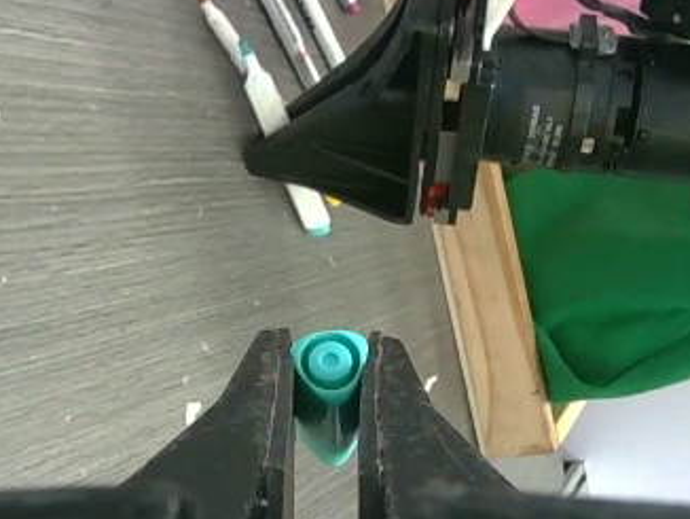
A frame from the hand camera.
I need the actual distance from the small teal pen cap seen at column 331, row 378 to the point at column 439, row 378, not the on-screen one.
Going straight from the small teal pen cap seen at column 331, row 378 to the point at column 439, row 378 covers 43.1 cm.
What is the distance between the camera and the small teal pen cap seen at column 331, row 378?
The range from the camera to the small teal pen cap seen at column 331, row 378 is 12.2 cm.
At what distance from the camera does the point at column 498, row 183 appear?
From the lens, the point at column 498, row 183 is about 55.8 cm away.
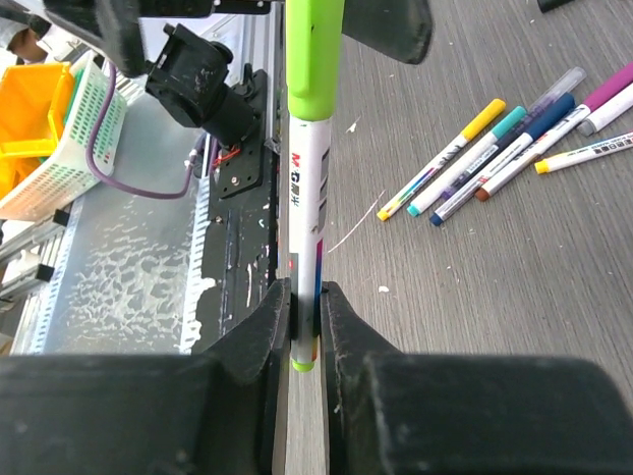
I need the actual distance from the point at column 345, row 352 to the white-barrelled pen seen at column 307, row 226, not the on-screen one.
Going straight from the point at column 345, row 352 to the white-barrelled pen seen at column 307, row 226 covers 3.9 cm.
What is the distance between the camera and the white-barrelled pen seen at column 307, row 226?
The range from the camera to the white-barrelled pen seen at column 307, row 226 is 10.9 cm.
At what distance from the camera does the point at column 176, row 416 appear?
From the lens, the point at column 176, row 416 is about 3.2 cm away.
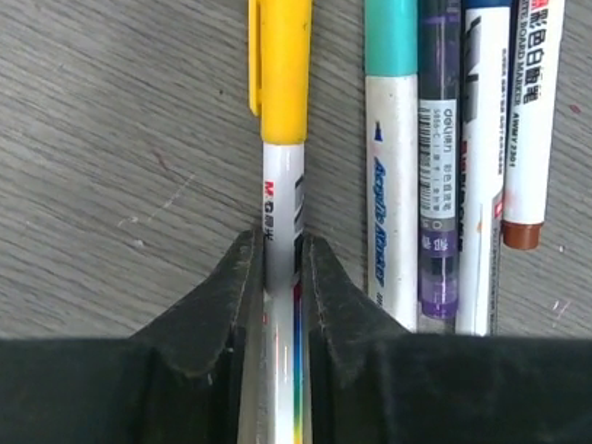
I need the actual distance from the teal cap seen at column 390, row 6 to the yellow cap seen at column 282, row 51, not the on-screen one.
Going straight from the teal cap seen at column 390, row 6 to the yellow cap seen at column 282, row 51 covers 2.7 cm.
What is the distance between the camera and the point at column 588, row 156?
The range from the camera to the point at column 588, row 156 is 15.1 cm.
At what distance from the camera does the yellow cap seen at column 282, row 51 appear?
From the lens, the yellow cap seen at column 282, row 51 is about 12.6 cm away.
